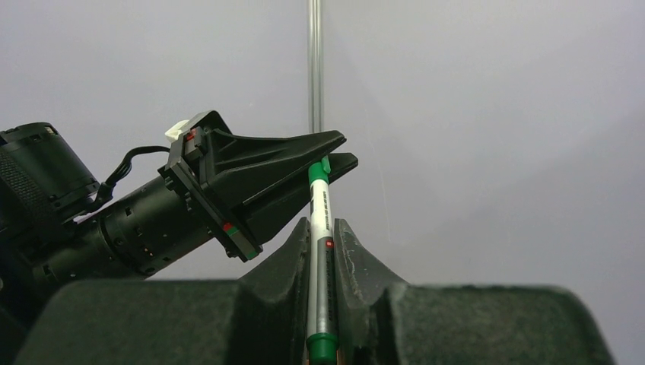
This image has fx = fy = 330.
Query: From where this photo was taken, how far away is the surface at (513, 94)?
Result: 63.2 cm
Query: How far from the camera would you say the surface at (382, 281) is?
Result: 7.9 cm
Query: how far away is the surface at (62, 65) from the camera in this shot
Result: 55.0 cm
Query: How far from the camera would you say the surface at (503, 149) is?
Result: 65.3 cm
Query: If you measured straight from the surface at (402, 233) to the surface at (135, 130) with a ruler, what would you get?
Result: 63.2 cm
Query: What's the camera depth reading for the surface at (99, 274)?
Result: 20.7 cm
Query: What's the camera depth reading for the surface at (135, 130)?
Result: 62.3 cm
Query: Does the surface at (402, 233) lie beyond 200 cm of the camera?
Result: no
